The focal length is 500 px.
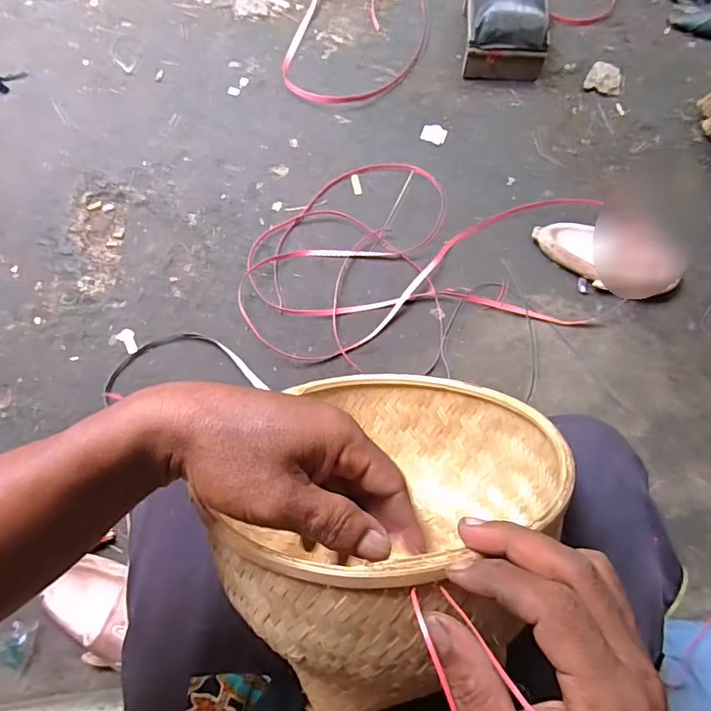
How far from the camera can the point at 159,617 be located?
1.308 ft

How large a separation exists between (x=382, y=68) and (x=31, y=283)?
0.891 m

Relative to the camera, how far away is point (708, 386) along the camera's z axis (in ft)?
3.024

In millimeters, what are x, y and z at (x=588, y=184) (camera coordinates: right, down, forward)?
(489, -360, 1058)

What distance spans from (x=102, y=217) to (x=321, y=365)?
587 mm

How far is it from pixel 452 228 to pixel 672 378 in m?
0.489

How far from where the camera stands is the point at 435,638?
227 millimetres

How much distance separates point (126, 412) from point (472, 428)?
1.045 feet

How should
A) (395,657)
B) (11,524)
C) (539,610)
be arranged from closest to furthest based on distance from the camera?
(539,610) → (11,524) → (395,657)

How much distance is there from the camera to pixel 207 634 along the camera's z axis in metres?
0.393

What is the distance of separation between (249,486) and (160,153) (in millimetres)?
1081

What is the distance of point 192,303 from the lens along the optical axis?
0.980 meters

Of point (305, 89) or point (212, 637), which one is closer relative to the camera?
point (212, 637)

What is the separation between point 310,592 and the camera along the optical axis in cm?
25.8

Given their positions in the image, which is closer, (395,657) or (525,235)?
(395,657)

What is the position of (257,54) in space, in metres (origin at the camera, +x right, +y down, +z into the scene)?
(-0.231, -0.711, 1.187)

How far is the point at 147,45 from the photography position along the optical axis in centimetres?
120.7

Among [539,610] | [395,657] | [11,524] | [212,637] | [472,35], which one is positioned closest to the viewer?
[539,610]

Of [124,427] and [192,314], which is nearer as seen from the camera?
[124,427]

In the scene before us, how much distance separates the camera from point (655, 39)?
1.132 meters

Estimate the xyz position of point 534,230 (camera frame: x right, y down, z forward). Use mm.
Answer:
(353, -248, 994)

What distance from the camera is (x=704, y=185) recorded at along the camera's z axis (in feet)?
3.294

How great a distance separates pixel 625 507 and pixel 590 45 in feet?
3.785
